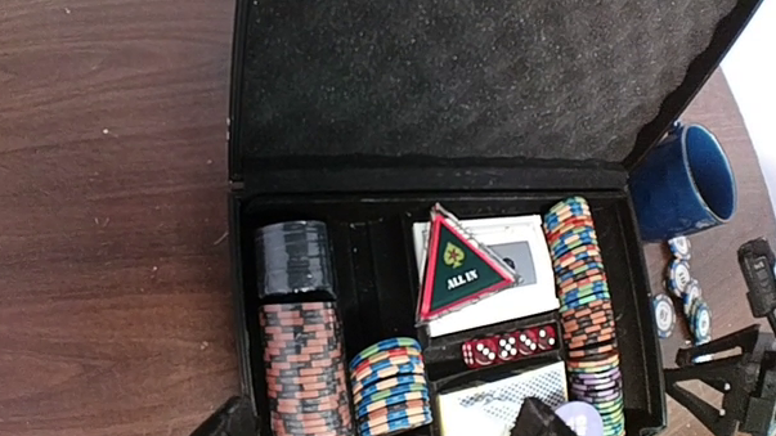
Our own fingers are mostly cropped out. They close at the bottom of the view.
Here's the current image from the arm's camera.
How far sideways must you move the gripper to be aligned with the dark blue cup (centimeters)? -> Right: 22.6 cm
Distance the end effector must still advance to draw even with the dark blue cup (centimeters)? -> Around 19.3 cm
